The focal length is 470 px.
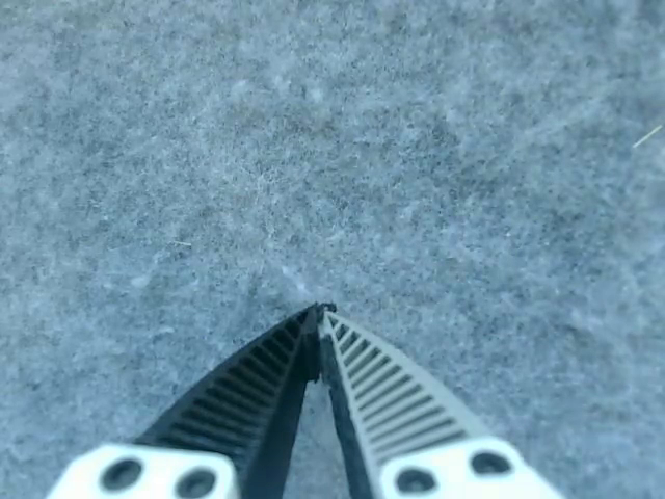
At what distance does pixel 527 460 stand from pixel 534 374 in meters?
0.022

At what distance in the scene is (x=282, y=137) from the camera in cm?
14.3

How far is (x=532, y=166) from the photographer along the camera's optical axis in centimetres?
12.9

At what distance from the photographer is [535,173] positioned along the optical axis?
0.422 ft

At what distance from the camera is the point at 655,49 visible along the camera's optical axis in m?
0.125

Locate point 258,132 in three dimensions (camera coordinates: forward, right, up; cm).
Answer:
(14.5, -2.3, 3.6)

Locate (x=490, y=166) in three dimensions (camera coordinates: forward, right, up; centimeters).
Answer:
(13.1, 4.4, 2.3)

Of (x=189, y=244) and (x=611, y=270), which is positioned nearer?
(x=611, y=270)

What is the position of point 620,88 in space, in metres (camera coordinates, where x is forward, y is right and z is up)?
(0.126, 0.077, 0.043)

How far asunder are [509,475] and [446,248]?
0.231ft

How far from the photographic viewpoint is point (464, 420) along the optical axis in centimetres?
8.3

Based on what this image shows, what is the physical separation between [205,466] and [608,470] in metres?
0.104

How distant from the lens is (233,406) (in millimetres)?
92

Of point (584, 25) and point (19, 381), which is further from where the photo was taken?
point (19, 381)

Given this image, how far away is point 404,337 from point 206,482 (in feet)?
0.238

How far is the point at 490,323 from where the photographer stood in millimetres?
127

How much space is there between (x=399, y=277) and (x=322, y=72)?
66 millimetres

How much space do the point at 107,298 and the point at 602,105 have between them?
0.156m

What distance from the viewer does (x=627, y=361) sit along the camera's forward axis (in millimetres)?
120

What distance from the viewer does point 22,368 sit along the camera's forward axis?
154mm

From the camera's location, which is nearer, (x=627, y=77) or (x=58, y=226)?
(x=627, y=77)
